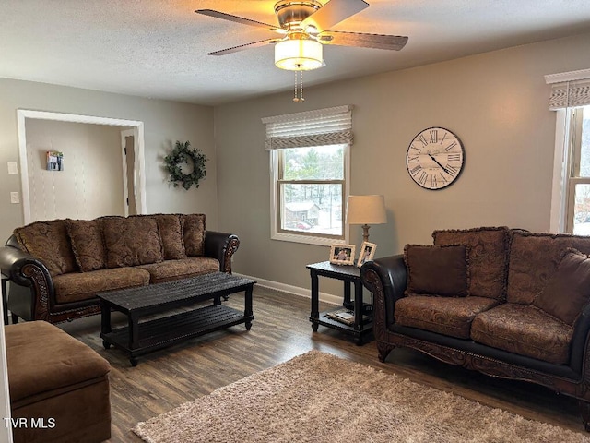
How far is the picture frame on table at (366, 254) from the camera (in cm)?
402.0
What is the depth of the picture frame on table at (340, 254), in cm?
409.4
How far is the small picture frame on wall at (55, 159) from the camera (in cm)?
627.5
